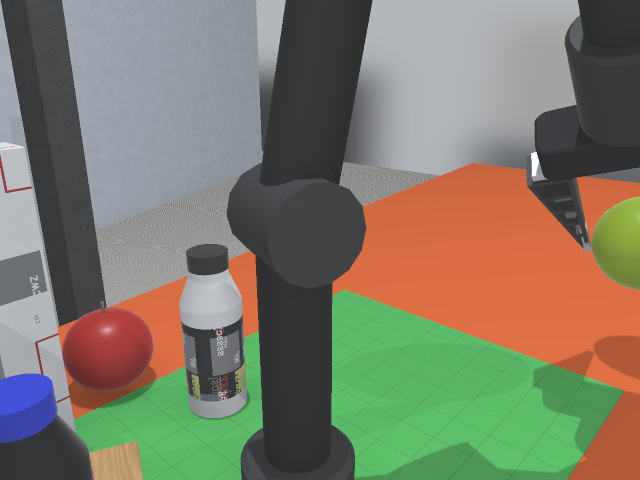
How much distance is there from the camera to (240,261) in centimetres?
72.5

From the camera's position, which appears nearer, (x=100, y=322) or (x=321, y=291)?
(x=321, y=291)

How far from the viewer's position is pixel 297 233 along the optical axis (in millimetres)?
252

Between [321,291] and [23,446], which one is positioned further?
[321,291]

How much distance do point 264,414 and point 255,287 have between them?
0.34 m

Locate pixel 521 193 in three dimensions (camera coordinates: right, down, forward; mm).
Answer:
(398, -92, 1068)

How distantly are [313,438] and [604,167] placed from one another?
255mm

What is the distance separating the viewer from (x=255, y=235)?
259 millimetres

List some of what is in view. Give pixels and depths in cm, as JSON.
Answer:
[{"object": "bottle", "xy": [213, 334], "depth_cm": 39.0}]

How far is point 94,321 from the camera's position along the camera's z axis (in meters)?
0.43

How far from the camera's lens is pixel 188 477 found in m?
0.36

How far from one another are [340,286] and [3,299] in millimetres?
386

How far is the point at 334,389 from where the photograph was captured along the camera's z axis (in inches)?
17.63

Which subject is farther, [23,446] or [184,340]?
[184,340]

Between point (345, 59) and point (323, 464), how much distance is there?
0.23 metres

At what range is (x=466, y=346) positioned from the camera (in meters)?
0.51

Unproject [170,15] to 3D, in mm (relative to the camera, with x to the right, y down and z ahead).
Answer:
(-1079, -1620, 3904)

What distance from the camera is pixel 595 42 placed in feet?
0.96
